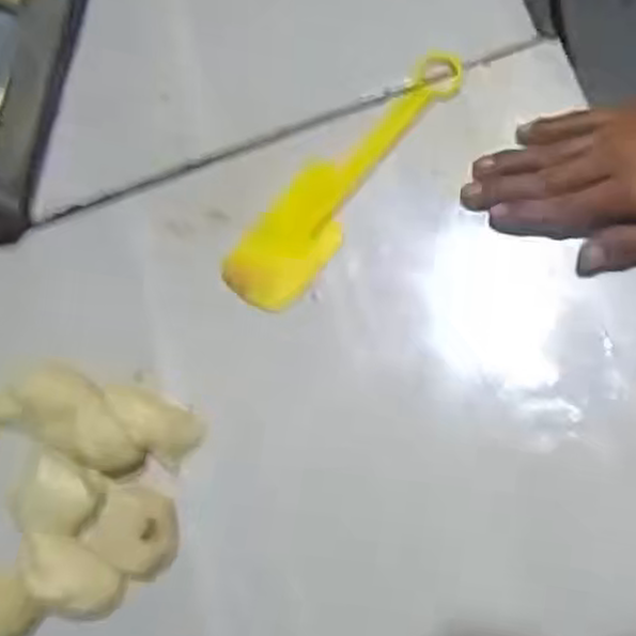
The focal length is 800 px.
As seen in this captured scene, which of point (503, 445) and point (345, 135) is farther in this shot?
point (345, 135)

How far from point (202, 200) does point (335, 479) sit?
186mm

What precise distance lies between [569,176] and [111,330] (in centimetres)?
27.6

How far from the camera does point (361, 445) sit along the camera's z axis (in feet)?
1.53

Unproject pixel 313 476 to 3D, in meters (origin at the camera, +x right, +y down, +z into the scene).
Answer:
(-0.001, 0.091, 0.462)

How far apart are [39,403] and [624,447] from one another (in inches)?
12.95

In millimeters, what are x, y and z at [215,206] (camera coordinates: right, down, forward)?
(-58, -66, 501)

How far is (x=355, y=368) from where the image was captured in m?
0.48

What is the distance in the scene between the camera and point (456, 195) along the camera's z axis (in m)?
0.48

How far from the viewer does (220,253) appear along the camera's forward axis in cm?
49.4

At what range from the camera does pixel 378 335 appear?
0.48m

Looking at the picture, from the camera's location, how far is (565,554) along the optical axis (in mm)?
422

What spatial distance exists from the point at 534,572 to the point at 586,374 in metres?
0.12

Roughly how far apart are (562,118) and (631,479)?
0.702ft

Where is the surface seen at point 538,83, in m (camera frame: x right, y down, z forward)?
(0.136, -0.143, 0.479)

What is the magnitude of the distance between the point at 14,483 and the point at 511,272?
0.31 metres

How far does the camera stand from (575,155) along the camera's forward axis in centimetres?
44.3

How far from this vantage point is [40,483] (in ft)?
1.57

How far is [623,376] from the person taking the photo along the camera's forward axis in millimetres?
437
